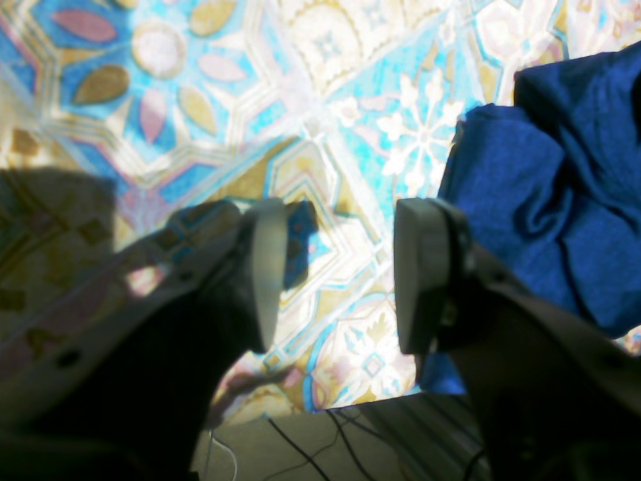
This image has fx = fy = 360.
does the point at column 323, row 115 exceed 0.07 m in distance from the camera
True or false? True.
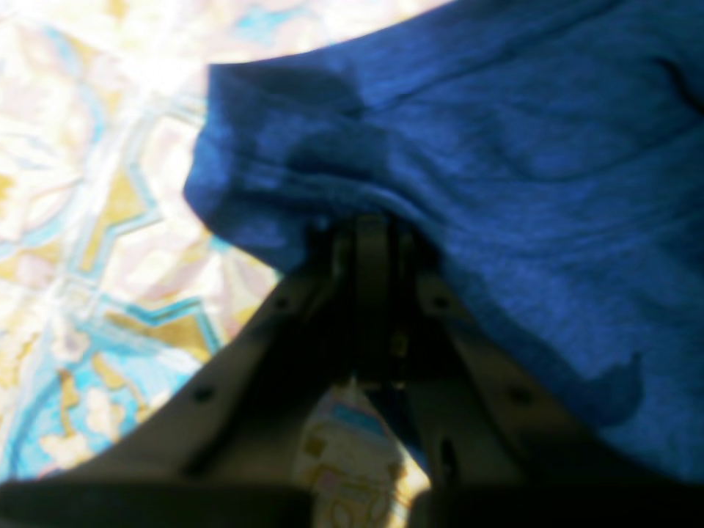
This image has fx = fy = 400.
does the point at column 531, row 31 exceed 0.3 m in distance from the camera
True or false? False.
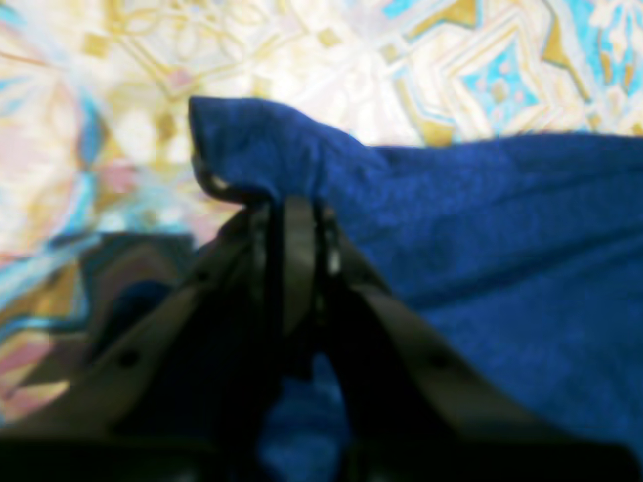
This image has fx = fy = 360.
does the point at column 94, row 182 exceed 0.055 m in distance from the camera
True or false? True.
